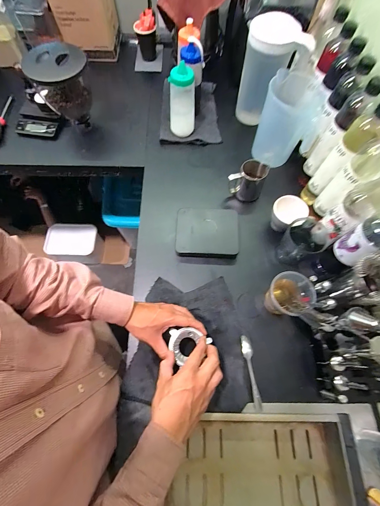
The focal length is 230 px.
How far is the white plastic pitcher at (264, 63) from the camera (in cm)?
69.5
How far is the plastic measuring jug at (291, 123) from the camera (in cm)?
65.8
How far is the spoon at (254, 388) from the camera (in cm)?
49.5
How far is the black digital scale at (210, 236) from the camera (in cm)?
60.6
